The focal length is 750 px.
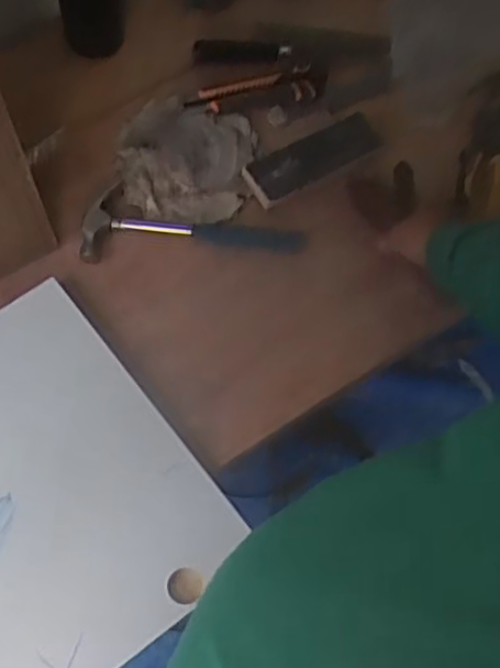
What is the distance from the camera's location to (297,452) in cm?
141.5

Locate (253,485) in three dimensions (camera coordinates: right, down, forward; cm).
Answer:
(0.5, 28.7, 139.2)

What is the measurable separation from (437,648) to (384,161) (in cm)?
79.1

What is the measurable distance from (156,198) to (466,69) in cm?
41.6

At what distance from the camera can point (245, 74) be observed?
95.5cm

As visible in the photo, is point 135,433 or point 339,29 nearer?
point 135,433

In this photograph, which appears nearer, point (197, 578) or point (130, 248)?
point (197, 578)

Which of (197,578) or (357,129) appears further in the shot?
(357,129)

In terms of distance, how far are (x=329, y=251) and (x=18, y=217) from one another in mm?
359

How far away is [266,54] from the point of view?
0.967m

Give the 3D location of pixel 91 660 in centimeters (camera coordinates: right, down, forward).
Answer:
(-15.5, 32.0, 69.9)

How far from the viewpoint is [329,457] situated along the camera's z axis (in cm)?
143.5

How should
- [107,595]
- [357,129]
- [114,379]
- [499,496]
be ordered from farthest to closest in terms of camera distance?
[357,129] → [114,379] → [107,595] → [499,496]

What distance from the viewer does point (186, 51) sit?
1.080m

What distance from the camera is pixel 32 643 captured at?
2.297 feet

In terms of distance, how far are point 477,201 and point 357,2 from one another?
0.314m

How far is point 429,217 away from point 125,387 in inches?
15.15

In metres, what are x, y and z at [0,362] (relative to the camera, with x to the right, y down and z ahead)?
(-0.266, 0.031, 0.781)

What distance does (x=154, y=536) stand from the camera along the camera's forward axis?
0.764 m

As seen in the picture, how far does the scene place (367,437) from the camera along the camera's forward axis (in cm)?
146.2

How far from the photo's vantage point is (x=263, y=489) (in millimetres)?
1394

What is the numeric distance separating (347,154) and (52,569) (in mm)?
586

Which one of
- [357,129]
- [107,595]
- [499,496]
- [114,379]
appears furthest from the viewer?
[357,129]
